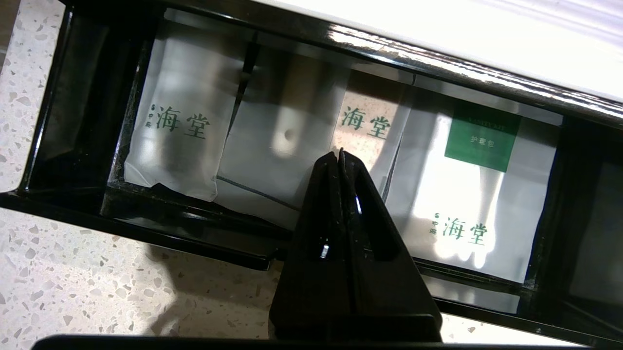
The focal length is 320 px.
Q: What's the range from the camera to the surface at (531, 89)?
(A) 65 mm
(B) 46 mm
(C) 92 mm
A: C
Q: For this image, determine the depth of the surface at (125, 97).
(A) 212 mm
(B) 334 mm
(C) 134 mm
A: C
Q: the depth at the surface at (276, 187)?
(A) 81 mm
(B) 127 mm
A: B
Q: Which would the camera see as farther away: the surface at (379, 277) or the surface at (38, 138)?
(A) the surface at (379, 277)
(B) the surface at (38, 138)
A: B
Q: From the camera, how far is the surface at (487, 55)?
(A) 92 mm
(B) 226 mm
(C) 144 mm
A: A
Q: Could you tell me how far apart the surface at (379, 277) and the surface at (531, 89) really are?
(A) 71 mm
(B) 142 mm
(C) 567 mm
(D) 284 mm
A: A
